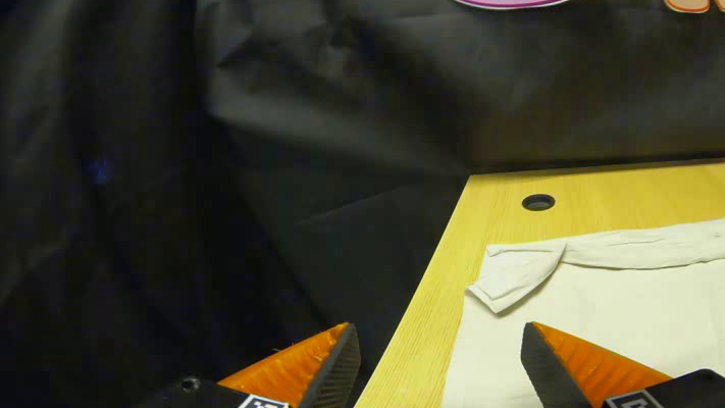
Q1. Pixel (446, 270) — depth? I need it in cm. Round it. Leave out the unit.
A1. 38

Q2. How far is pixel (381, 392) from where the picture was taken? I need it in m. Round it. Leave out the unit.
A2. 0.24

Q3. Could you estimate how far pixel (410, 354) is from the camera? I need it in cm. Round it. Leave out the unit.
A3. 27

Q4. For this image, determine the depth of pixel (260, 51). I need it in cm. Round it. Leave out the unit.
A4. 49

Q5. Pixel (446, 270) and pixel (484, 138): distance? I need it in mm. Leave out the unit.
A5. 288

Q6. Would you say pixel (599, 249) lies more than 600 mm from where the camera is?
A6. no

